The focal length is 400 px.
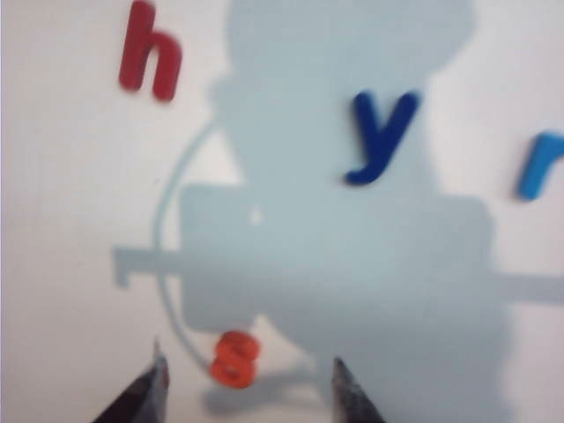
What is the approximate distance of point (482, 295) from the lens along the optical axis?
0.156m

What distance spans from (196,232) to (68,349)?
0.086 m

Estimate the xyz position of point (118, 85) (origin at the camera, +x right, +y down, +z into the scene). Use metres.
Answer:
(-0.064, -0.048, 0.154)

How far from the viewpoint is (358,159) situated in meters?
0.150

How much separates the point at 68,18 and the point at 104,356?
0.142 metres

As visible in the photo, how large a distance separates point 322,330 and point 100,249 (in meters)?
0.100

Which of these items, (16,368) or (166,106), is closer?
(166,106)

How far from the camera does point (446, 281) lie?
6.17 inches

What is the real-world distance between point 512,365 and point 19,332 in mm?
216

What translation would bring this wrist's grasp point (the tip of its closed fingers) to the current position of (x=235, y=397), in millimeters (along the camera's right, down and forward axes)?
(-14, 47, 84)

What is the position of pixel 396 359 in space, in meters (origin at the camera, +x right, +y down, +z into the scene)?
(0.045, 0.062, 0.167)

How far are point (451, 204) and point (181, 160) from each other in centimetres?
10.5

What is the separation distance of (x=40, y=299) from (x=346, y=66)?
0.540 feet

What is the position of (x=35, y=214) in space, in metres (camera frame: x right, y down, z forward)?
(-0.107, 0.002, 0.172)

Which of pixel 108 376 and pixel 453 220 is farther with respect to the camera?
pixel 108 376

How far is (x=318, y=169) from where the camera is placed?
0.500 ft

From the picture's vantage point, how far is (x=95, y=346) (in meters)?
0.183

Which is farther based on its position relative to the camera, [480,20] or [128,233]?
[128,233]

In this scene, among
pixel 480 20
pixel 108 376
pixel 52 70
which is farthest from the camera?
pixel 108 376

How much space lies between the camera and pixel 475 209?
0.489 feet

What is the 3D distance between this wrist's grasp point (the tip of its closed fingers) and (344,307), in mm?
76

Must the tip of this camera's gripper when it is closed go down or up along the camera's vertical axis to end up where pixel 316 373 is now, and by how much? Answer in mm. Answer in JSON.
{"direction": "down", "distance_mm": 33}

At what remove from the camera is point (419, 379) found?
0.167m

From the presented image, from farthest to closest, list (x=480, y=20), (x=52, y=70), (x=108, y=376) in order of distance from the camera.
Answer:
(x=108, y=376) → (x=52, y=70) → (x=480, y=20)

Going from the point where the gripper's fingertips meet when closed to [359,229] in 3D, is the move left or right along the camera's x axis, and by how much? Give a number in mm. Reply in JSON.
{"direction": "right", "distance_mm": 37}

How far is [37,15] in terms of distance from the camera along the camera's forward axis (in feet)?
0.498

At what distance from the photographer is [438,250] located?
0.506ft
